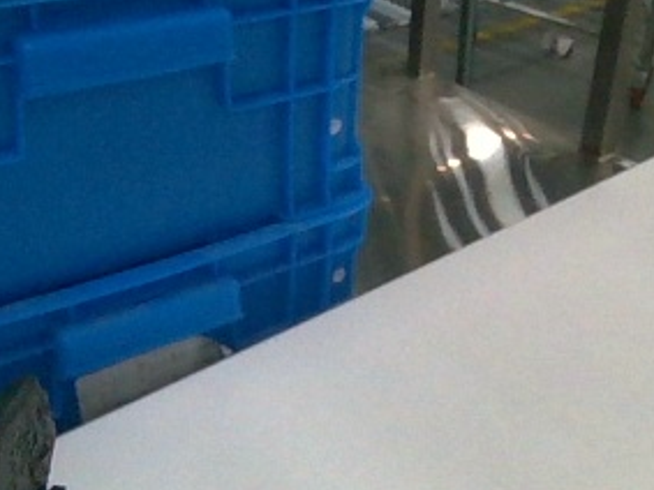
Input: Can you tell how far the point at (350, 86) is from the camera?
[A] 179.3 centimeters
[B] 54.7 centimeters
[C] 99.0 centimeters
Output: B
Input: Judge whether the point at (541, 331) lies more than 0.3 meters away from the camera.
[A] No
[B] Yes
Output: B
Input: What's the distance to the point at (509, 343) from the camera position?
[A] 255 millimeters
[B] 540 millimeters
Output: B
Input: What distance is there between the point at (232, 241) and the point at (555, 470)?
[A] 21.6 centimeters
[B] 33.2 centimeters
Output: A
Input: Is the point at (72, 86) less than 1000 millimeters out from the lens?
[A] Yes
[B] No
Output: A
